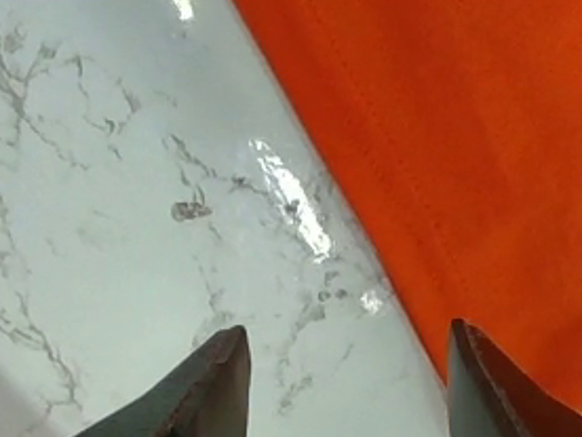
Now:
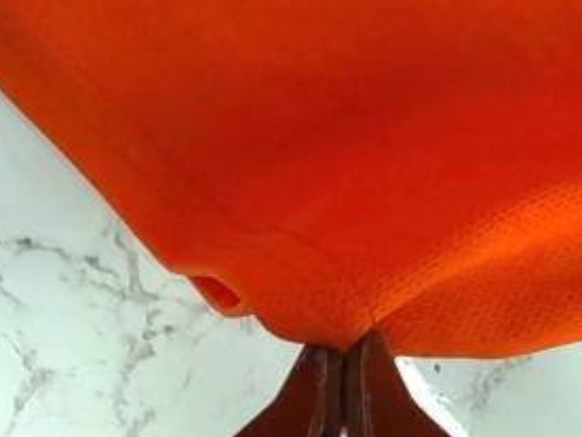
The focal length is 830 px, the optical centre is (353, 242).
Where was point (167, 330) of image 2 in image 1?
[340, 294]
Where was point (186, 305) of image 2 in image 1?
[363, 271]
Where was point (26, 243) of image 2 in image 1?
[239, 182]
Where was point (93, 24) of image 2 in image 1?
out of view
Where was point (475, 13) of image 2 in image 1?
out of view
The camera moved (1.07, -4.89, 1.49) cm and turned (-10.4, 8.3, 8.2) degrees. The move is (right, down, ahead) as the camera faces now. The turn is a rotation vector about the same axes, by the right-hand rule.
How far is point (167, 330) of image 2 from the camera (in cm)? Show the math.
Same point in image 1: (340, 294)
Lens distortion: small
Without the rotation = (340, 294) rotated by (10.4, -8.3, -8.2) degrees = (215, 153)
Shift in y = 153 - 330 = -177 px
Pixels from centre = 153 - 242 = -89 px
Depth = (focal length × move down - pixels from centre × move ahead) / shift = (830 × (-4.89) - (-89) × 1.49) / (-177) = (-4058.7 - (-132.61)) / (-177) = -3926.09 / (-177) = 22.2 cm
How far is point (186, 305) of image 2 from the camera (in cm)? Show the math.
Same point in image 1: (363, 271)
Lens distortion: small
Without the rotation = (363, 271) rotated by (10.4, -8.3, -8.2) degrees = (235, 126)
Shift in y = 126 - 305 = -179 px
Pixels from centre = 126 - 242 = -116 px
Depth = (focal length × move down - pixels from centre × move ahead) / shift = (830 × (-4.89) - (-116) × 1.49) / (-179) = (-4058.7 - (-172.84)) / (-179) = -3885.86 / (-179) = 21.7 cm
